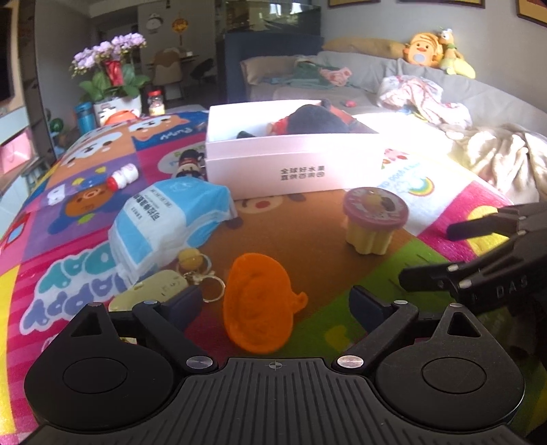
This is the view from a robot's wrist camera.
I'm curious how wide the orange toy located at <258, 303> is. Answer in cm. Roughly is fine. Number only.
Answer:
4
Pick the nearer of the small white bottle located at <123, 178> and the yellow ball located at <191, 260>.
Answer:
yellow ball
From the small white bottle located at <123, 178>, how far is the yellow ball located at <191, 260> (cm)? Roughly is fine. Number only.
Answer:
20
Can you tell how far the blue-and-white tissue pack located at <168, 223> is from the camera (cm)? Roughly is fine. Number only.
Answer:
18
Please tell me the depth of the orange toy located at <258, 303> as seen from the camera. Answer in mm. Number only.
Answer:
137
